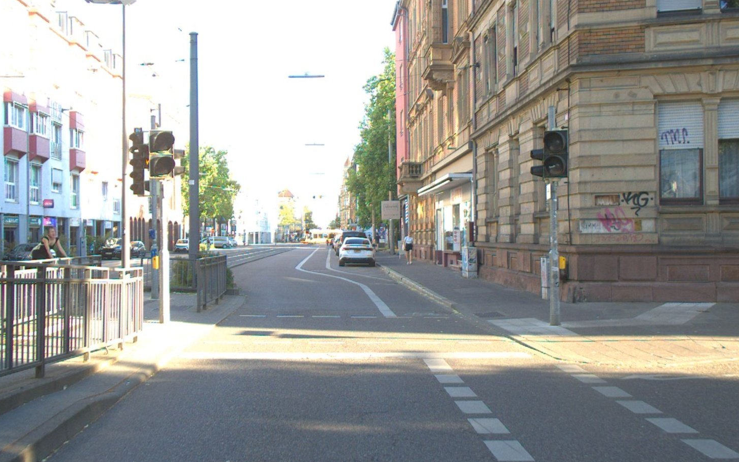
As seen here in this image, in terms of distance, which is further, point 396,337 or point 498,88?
point 498,88

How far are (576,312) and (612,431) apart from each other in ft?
29.9

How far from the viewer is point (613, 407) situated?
7093mm

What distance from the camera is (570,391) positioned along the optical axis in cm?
775

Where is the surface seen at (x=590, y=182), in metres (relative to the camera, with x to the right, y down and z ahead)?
(4.63, -0.97, 17.23)

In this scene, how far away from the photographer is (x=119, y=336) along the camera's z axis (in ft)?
32.1

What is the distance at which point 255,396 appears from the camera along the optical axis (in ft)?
24.6

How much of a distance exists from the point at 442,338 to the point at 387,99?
193 feet

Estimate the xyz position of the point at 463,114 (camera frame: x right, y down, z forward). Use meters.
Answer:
(3.62, -4.28, 31.53)

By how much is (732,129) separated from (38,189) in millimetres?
48503

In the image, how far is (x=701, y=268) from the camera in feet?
55.1

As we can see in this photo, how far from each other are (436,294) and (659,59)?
780cm

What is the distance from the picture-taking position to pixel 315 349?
1060 centimetres

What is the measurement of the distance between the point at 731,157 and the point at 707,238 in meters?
1.83

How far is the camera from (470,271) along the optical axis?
2785cm

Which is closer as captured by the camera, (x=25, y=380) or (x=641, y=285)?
(x=25, y=380)

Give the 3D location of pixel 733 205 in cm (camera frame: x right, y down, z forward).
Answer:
(734, -50, 1668)

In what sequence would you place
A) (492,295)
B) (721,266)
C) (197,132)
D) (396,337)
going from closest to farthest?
(396,337), (721,266), (492,295), (197,132)

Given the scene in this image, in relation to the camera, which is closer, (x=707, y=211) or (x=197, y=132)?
(x=707, y=211)

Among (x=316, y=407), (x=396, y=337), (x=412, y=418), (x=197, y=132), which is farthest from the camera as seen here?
(x=197, y=132)

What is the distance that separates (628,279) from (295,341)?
8.51 metres

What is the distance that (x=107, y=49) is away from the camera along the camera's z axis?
74413 mm

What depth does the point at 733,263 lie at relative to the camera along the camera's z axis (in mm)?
16627
